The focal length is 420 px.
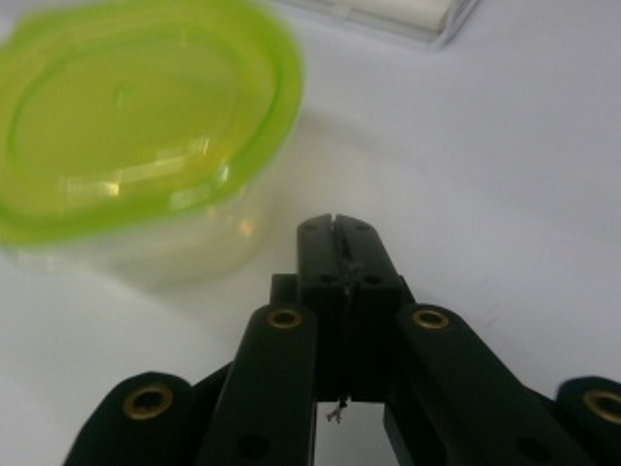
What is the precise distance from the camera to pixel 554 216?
15.6cm

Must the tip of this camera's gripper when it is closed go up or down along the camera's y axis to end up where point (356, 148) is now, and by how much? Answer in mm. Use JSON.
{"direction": "up", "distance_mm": 42}

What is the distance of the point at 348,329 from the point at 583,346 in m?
0.094

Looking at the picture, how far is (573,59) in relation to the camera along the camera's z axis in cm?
20.0

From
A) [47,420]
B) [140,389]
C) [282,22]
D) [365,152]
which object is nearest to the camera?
[140,389]

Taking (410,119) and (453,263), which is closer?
(453,263)

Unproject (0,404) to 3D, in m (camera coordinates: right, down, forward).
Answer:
(-0.099, 0.055, 0.129)

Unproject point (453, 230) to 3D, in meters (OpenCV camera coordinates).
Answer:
(0.052, -0.001, 0.156)

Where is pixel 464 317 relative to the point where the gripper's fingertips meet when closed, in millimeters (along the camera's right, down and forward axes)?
(46, 21, 26)

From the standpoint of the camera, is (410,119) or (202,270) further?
(410,119)

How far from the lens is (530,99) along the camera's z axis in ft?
0.617

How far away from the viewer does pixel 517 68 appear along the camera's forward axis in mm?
199

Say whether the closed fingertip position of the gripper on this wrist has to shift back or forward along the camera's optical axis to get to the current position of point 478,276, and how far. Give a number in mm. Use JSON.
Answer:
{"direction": "forward", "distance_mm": 33}

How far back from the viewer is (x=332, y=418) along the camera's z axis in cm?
12.1

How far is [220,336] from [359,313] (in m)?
0.074

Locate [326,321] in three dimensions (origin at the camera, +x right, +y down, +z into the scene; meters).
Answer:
(0.003, 0.016, 0.079)

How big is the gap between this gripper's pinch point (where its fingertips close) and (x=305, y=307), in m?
0.038

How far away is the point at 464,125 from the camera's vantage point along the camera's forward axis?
0.598ft

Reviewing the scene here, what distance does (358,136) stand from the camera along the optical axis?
0.182 meters

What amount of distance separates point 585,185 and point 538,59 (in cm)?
7.5

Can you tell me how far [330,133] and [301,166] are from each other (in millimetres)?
22

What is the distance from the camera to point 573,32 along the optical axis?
209mm

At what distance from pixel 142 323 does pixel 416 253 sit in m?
0.098

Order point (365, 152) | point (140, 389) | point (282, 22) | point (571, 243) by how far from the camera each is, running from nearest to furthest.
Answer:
point (140, 389) < point (571, 243) < point (365, 152) < point (282, 22)

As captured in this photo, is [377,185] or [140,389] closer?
[140,389]

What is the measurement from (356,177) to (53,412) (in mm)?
133

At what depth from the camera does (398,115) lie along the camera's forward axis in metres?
0.188
